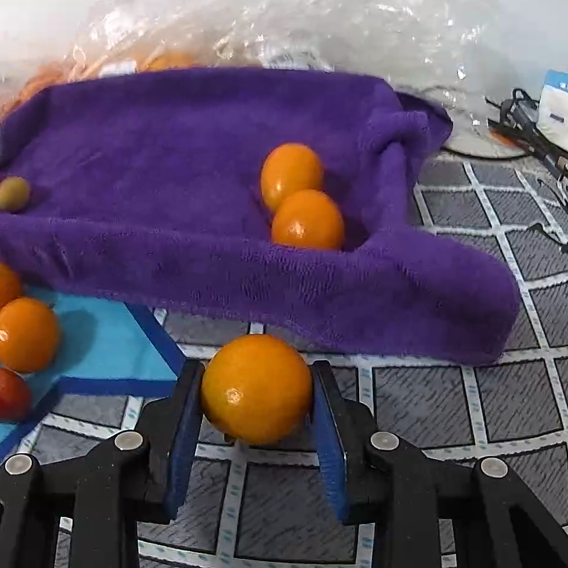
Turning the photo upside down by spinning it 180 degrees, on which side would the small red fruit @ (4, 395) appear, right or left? Right
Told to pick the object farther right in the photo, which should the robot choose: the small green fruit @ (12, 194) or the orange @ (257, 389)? The orange
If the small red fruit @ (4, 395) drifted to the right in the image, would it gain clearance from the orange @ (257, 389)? No
